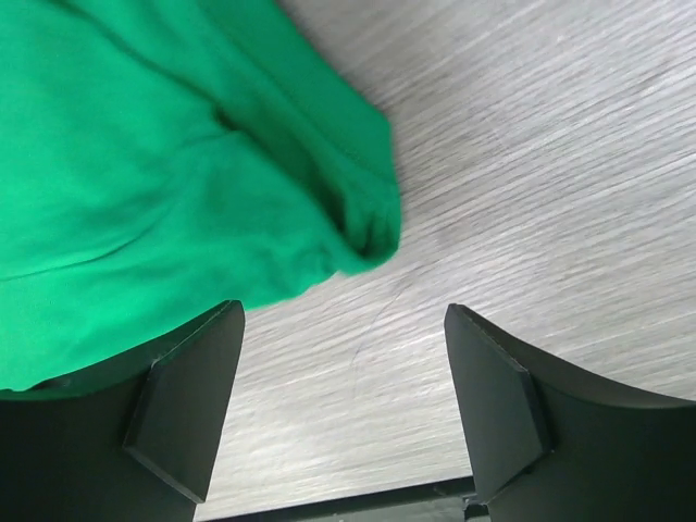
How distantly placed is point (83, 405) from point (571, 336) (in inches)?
7.42

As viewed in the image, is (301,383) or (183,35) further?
(301,383)

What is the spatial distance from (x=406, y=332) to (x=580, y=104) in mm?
117

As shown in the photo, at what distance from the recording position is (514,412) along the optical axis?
88 millimetres

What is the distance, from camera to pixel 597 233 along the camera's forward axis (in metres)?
0.160

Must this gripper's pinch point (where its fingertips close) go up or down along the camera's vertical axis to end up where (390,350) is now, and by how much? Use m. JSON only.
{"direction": "down", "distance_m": 0.026}

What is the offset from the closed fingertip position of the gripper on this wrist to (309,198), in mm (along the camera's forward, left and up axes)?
(15, 13, 42)

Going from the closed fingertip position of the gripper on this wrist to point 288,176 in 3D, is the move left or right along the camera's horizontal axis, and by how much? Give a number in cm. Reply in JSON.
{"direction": "left", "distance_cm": 2.0}

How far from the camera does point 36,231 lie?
196mm

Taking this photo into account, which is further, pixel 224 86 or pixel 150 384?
pixel 224 86

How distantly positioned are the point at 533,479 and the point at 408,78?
118 millimetres

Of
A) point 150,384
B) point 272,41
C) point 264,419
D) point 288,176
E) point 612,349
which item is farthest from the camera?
point 264,419

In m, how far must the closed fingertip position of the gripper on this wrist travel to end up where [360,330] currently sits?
0.059

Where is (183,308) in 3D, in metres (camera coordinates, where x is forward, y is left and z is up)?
(0.205, 0.080, -0.023)

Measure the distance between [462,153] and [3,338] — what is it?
263mm

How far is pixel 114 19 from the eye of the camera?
5.48 inches

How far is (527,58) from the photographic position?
13.1cm

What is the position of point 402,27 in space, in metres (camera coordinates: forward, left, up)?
(0.132, -0.017, 0.072)

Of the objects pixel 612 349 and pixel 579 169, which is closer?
pixel 579 169

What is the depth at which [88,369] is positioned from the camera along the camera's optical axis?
8.6cm

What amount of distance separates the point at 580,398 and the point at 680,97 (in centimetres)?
11.7

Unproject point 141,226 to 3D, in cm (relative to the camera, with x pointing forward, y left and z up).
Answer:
(18.4, 9.0, 1.5)

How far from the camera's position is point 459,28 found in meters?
0.129

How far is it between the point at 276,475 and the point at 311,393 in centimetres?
9.8

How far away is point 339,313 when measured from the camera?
0.201 metres

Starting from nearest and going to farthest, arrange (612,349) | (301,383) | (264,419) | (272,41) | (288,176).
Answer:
(272,41), (288,176), (612,349), (301,383), (264,419)

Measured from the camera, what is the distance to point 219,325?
123mm
